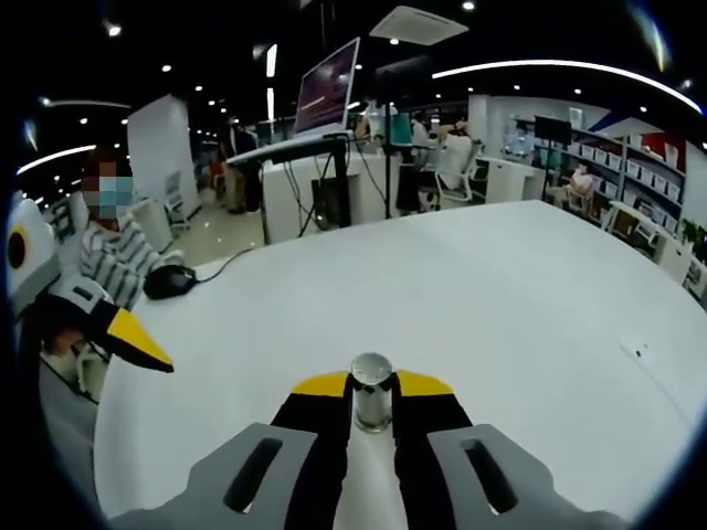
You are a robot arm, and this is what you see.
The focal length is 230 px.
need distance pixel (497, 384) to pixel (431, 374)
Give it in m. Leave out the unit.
0.056
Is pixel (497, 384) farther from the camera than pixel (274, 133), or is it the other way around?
pixel (274, 133)
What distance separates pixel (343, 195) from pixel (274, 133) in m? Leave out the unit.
4.813
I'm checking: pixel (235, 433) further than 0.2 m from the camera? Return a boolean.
False
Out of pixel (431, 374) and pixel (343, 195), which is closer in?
pixel (431, 374)
